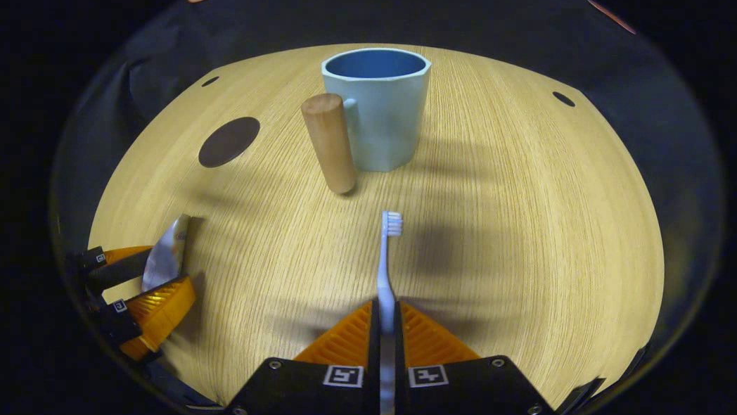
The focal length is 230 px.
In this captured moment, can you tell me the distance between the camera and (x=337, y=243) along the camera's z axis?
163mm

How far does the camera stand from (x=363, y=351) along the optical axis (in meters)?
0.086

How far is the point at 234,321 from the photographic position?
0.135 metres

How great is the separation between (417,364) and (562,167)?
266 millimetres

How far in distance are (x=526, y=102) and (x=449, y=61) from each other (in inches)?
6.58

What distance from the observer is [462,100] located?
241 mm

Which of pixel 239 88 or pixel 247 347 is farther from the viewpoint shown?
pixel 239 88

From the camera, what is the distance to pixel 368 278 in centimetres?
14.9

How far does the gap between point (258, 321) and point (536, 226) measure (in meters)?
0.244

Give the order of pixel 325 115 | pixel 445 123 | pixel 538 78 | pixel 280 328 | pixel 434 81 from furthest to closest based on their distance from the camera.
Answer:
pixel 538 78, pixel 434 81, pixel 445 123, pixel 280 328, pixel 325 115

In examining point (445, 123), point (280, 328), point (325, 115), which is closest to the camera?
point (325, 115)

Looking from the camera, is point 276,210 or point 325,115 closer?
point 325,115

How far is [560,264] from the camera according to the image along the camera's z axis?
0.135 meters

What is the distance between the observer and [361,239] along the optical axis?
163 millimetres

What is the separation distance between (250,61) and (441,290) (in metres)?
0.688

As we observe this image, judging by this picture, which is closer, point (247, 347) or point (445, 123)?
point (247, 347)

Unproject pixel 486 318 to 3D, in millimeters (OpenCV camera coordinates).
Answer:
(83, 90, 125)

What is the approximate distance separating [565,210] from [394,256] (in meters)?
0.178

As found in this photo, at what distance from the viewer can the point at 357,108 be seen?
13.3 cm

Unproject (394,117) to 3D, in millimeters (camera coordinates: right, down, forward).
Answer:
(17, -69, 141)

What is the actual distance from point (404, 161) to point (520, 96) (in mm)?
263

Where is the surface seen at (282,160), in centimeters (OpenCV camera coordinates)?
(-8.6, -5.3, 20.8)

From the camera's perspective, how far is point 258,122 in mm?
246
